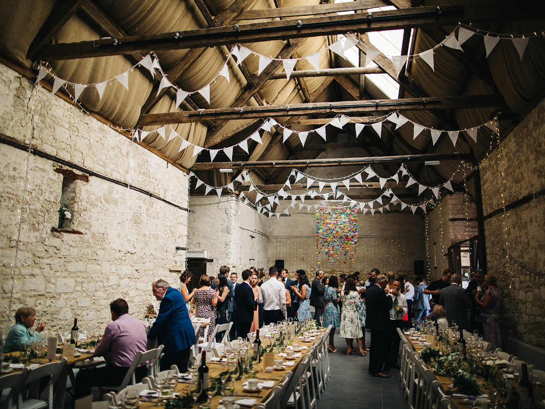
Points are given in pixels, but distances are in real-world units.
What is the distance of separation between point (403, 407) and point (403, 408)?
3cm

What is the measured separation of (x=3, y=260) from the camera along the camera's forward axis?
4.24 m

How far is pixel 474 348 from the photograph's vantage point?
11.7 feet

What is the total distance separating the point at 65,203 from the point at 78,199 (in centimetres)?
18

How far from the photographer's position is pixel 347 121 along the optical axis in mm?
7186

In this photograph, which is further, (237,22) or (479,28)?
(237,22)

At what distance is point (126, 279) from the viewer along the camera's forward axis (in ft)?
21.4

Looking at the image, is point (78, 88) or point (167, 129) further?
point (167, 129)

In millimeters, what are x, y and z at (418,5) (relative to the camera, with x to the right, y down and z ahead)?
(2421, -3296, 6186)

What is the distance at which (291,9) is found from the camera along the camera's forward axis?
17.6 feet

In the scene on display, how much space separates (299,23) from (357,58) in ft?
22.1

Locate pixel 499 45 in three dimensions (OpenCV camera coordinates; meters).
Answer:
(3.00, -2.10, 4.91)

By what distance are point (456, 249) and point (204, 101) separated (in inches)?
298

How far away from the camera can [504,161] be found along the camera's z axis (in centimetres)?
597

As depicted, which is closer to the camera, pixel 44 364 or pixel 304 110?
pixel 44 364

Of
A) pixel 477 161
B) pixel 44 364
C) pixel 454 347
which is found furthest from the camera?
pixel 477 161

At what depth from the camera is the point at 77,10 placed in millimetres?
4573

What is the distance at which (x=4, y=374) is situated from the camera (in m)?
2.92

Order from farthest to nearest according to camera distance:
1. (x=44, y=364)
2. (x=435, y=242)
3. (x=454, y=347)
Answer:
(x=435, y=242) → (x=454, y=347) → (x=44, y=364)

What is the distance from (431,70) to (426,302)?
6.04 m

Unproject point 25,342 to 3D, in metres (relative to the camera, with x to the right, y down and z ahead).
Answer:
(-2.39, 1.34, 3.70)

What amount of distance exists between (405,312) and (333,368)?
4.73 ft

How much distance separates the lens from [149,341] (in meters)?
4.04
